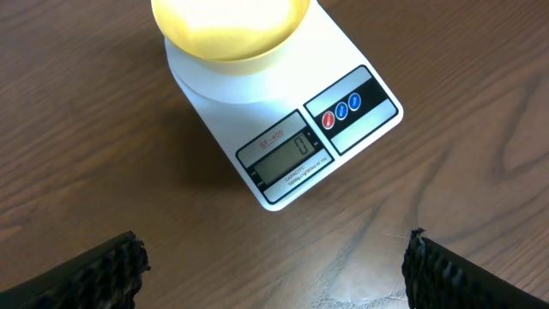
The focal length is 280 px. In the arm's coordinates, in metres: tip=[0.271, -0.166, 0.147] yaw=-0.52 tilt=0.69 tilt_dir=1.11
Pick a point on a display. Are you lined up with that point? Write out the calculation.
Display: at (296, 150)
Going straight down, the gripper lands at: (283, 233)
Error right in the image ≈ 0.010 m
Error up in the image ≈ 0.070 m
Image right, in the arm's axes = (cos(yaw), sin(yaw)) = (cos(-0.52), sin(-0.52)) = (0.868, -0.497)
Image up, in the arm's axes = (-sin(yaw), cos(yaw)) = (0.497, 0.868)
Move = error right * image right + error up * image up = 0.010 * (0.868, -0.497) + 0.070 * (0.497, 0.868) = (0.043, 0.056) m
New position = tip + move = (0.271, -0.166) + (0.043, 0.056) = (0.314, -0.110) m
Length of the move = sqrt(0.043^2 + 0.056^2) = 0.071 m
Lined up (within 0.02 m)? 0.071 >= 0.02, so no
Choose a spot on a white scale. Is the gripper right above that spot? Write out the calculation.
White scale: at (294, 116)
Going straight down, the gripper lands at: (283, 233)
Error right in the image ≈ 0.010 m
Error up in the image ≈ 0.100 m
Image right, in the arm's axes = (cos(yaw), sin(yaw)) = (cos(-0.52), sin(-0.52)) = (0.868, -0.497)
Image up, in the arm's axes = (-sin(yaw), cos(yaw)) = (0.497, 0.868)
Move = error right * image right + error up * image up = 0.010 * (0.868, -0.497) + 0.100 * (0.497, 0.868) = (0.058, 0.082) m
New position = tip + move = (0.271, -0.166) + (0.058, 0.082) = (0.329, -0.084) m
Length of the move = sqrt(0.058^2 + 0.082^2) = 0.100 m
Lined up (within 0.02 m)? 0.100 >= 0.02, so no
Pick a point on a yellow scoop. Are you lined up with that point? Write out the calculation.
Yellow scoop: at (229, 31)
Going straight down, the gripper lands at: (283, 233)
Error right in the image ≈ -0.047 m
Error up in the image ≈ 0.169 m
Image right, in the arm's axes = (cos(yaw), sin(yaw)) = (cos(-0.52), sin(-0.52)) = (0.868, -0.497)
Image up, in the arm's axes = (-sin(yaw), cos(yaw)) = (0.497, 0.868)
Move = error right * image right + error up * image up = -0.047 * (0.868, -0.497) + 0.169 * (0.497, 0.868) = (0.043, 0.170) m
New position = tip + move = (0.271, -0.166) + (0.043, 0.170) = (0.314, 0.004) m
Length of the move = sqrt(0.043^2 + 0.170^2) = 0.175 m
Lined up (within 0.02 m)? 0.175 >= 0.02, so no
